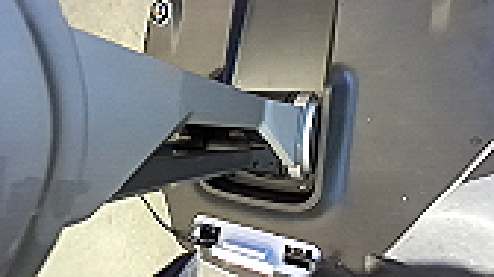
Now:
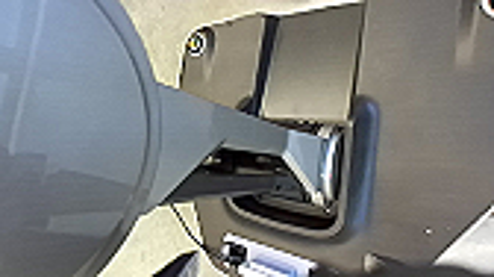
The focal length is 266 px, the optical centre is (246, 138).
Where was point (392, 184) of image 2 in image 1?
[369, 153]
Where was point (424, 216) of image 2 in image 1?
[401, 184]
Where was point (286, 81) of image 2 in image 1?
[259, 52]
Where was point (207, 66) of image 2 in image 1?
[174, 35]
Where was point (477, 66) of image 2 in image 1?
[452, 31]
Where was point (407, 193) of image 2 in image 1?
[383, 162]
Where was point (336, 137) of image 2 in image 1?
[313, 106]
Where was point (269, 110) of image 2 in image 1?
[241, 84]
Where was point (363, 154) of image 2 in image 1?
[339, 124]
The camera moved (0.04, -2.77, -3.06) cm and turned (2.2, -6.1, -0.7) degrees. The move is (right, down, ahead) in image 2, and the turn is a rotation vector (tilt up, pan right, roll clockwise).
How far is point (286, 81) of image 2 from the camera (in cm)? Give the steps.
Same point in image 1: (259, 52)
Lens distortion: small
Corrected for the turn = (259, 52) rotated by (-2.2, 6.1, 0.7) degrees = (288, 63)
Parallax in y = 63 - 81 = -18 px
Pixels from centre = 63 - 138 = -75 px
Depth = (focal length · move down - pixels from centre · move ahead) / parallax = (266 · (-2.77) - (-75) · (-3.06)) / (-18) = (-736.82 - 229.5) / (-18) = -966.32 / (-18) = 53.7 cm
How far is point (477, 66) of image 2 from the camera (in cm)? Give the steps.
Same point in image 1: (452, 31)
Lens distortion: small
Corrected for the turn = (452, 31) rotated by (-2.2, 6.1, 0.7) degrees = (499, 36)
Parallax in y = 36 - 66 = -30 px
Pixels from centre = 36 - 138 = -102 px
Depth = (focal length · move down - pixels from centre · move ahead) / parallax = (266 · (-2.77) - (-102) · (-3.06)) / (-30) = (-736.82 - 312.12) / (-30) = -1048.94 / (-30) = 35.0 cm
